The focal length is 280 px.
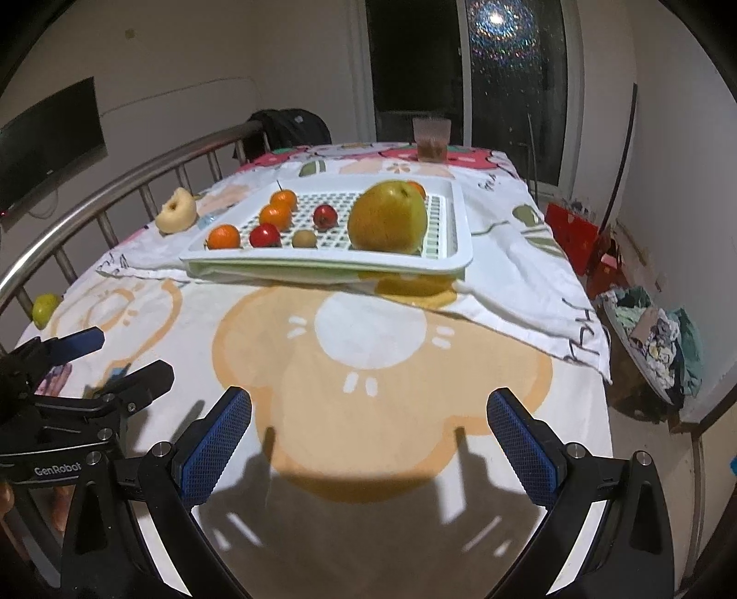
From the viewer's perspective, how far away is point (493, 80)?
1311mm

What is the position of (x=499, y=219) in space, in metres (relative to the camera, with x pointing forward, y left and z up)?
(0.316, -0.167, 0.111)

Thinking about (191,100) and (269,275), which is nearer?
(269,275)

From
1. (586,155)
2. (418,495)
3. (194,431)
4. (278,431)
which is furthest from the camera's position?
(586,155)

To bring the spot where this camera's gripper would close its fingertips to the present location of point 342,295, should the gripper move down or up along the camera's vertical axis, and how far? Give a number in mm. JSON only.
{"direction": "up", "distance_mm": 47}

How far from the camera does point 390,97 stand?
67.91 inches

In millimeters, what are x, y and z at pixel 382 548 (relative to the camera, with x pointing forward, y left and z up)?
(101, -8, -117)

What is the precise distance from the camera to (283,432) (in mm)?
154

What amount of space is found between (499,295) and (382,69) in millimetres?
2234

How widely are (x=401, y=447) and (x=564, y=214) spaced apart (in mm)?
1753

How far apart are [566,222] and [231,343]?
70.28 inches

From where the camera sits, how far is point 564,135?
134.3 cm

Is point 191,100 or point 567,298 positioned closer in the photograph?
point 567,298

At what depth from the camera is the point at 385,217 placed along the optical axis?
0.707 feet

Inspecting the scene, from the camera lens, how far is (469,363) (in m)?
0.183

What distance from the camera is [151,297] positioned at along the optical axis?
27.3 cm

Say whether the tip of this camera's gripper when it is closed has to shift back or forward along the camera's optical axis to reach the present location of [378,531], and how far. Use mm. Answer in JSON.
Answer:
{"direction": "back", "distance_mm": 21}

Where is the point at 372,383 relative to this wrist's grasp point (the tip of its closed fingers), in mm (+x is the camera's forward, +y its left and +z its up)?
(49, -3, -13)

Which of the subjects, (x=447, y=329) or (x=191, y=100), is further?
(x=191, y=100)

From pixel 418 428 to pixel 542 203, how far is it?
6.940 ft

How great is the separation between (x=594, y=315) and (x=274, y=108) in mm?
2584

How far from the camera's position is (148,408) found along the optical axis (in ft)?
0.534

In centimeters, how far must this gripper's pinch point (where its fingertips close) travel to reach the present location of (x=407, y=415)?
4.7

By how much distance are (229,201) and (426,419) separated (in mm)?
511

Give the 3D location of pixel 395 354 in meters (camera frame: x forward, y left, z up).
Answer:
(0.195, -0.021, -0.032)

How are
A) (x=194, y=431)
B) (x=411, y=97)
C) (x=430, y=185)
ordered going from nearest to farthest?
(x=194, y=431) → (x=430, y=185) → (x=411, y=97)

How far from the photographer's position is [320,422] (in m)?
0.159
